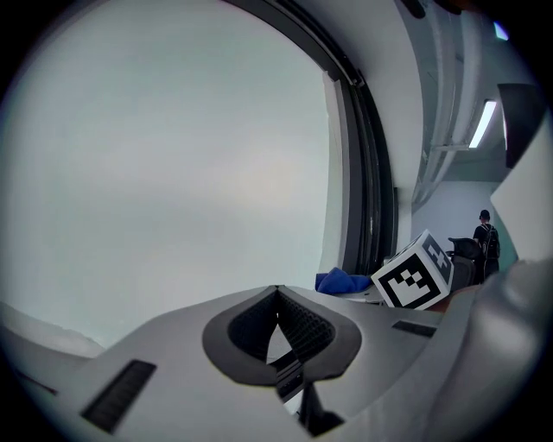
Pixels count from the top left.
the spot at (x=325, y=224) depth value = 27.7 cm
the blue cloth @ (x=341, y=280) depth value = 20.3 cm
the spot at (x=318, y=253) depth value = 27.7 cm
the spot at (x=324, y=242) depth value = 27.9 cm
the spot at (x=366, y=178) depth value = 28.4 cm
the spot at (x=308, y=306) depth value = 7.1 cm
